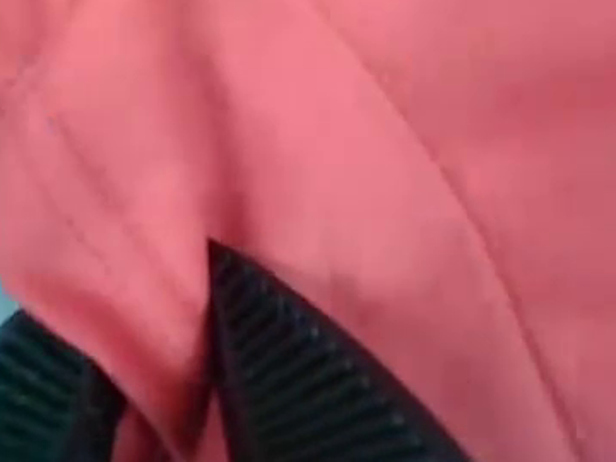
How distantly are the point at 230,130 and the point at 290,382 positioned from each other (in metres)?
0.038

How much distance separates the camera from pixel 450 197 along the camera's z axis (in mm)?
130

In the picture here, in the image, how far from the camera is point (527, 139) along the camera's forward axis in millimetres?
127

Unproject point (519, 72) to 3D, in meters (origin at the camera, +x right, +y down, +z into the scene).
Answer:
(0.031, -0.024, 0.120)

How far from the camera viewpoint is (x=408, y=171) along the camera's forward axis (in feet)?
0.413

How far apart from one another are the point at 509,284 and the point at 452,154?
2.6cm

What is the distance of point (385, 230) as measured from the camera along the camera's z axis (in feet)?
0.420

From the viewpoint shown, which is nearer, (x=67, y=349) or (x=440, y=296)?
(x=67, y=349)

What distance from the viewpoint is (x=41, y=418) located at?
92 mm

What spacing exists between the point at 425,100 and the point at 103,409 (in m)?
0.065

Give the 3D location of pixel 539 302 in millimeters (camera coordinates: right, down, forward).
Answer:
(39, 12, 140)

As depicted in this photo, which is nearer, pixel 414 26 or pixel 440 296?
pixel 414 26

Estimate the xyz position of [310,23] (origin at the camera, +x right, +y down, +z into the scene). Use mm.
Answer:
(1, -30, 112)

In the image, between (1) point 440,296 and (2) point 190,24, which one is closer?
(2) point 190,24

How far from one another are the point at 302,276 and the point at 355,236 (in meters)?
0.011

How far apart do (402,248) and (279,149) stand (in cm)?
2.8

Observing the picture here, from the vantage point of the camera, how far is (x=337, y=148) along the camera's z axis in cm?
12.0

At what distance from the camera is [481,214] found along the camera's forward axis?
13.2cm

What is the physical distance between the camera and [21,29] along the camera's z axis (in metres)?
0.104

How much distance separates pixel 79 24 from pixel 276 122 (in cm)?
3.2

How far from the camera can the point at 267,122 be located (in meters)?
0.115
